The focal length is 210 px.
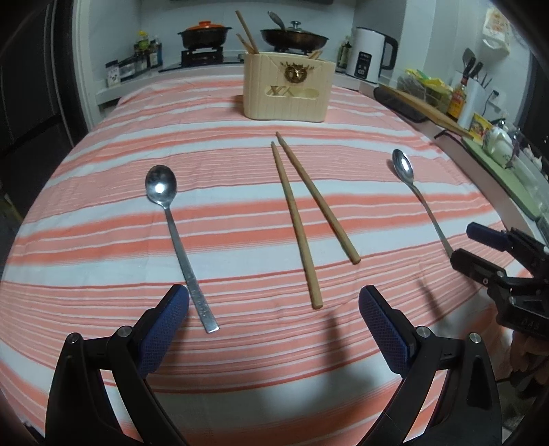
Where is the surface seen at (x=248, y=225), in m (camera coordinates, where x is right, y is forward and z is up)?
(-0.021, 0.187, 0.001)

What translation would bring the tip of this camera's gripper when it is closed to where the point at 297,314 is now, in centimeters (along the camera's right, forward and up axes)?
(1.7, 0.7, -2.6)

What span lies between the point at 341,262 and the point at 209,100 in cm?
45.5

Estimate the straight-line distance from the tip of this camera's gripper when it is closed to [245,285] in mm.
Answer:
28

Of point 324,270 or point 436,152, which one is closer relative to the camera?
point 324,270

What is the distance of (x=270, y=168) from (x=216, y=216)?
9.6 cm

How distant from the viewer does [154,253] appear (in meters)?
0.16

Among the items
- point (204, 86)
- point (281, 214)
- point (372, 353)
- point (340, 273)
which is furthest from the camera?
point (204, 86)

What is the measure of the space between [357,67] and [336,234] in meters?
0.81

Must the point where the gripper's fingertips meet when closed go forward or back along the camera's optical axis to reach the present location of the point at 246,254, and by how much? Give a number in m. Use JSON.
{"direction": "forward", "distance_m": 0.037}

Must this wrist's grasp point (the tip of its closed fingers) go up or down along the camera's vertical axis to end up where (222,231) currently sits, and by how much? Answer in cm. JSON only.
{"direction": "up", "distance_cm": 3.1}

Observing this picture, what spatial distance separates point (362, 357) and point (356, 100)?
2.233ft

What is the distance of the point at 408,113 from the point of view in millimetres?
450

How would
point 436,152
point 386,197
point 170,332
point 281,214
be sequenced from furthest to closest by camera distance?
point 436,152 → point 386,197 → point 281,214 → point 170,332

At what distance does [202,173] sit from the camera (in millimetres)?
231

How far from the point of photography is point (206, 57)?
67.4 cm

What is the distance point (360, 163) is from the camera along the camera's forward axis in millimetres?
279

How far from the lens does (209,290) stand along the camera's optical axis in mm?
144

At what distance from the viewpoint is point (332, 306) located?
142mm

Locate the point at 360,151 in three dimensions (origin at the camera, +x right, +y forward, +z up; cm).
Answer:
(14.0, 30.4, 12.1)

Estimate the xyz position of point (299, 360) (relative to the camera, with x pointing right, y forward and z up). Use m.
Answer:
(0.017, 0.116, -0.085)

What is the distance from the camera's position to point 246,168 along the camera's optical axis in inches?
9.58

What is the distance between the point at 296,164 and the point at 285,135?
88 millimetres

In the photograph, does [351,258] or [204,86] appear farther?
[204,86]

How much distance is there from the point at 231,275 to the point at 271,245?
4.2 centimetres

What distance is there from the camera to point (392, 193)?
0.789ft

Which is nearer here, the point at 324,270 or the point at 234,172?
the point at 324,270
